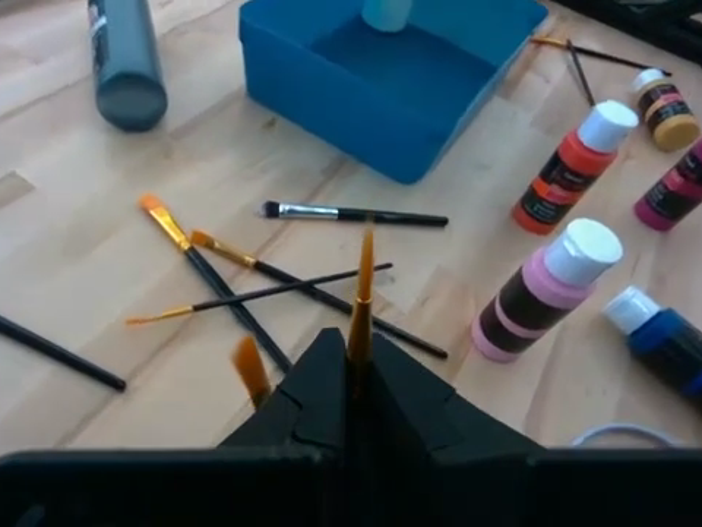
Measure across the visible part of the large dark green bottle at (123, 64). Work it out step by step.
Actual size ~ 4.1 cm
Endpoints: (94, 67), (158, 62)
Size in the image = sqrt((158 - 94)**2 + (67 - 62)**2) = 64 px
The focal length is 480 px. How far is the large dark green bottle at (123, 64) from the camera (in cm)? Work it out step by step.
Depth = focal length * actual size / size in the image = 480 * 4.1 / 64 = 30.7 cm
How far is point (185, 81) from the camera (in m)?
0.364
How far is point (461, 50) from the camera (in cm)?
49.7
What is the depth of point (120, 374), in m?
0.236
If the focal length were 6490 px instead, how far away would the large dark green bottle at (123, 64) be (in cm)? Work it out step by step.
Depth = focal length * actual size / size in the image = 6490 * 4.1 / 64 = 415.8 cm
